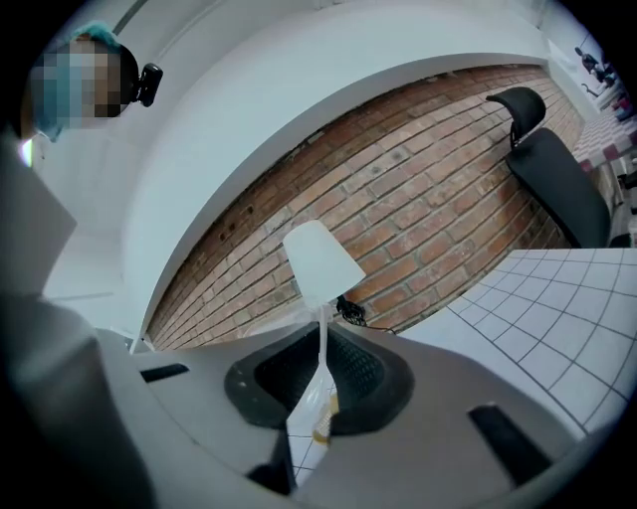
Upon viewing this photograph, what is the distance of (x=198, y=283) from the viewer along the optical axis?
679 millimetres

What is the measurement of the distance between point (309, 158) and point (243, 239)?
1.325 ft

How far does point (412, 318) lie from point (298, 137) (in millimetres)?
686

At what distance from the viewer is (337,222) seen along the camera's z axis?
46.3 centimetres

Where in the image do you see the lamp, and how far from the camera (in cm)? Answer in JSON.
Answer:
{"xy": [320, 261], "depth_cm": 31.2}

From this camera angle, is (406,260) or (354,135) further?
(354,135)

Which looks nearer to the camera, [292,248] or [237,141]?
[292,248]

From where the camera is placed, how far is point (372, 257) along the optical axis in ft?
1.416

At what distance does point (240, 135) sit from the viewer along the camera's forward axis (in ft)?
1.358

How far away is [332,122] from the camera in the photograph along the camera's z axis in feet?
1.519

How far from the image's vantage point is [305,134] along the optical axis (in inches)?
17.03

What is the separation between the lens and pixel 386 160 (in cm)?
41.7

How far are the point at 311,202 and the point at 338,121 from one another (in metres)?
0.336

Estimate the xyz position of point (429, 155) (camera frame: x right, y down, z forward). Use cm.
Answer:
(34.5, -31.1, 37.6)

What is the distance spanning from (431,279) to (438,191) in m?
0.268

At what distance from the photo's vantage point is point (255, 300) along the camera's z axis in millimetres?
555

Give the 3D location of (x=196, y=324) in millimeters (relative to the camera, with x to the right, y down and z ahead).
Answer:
(-758, 440, 702)
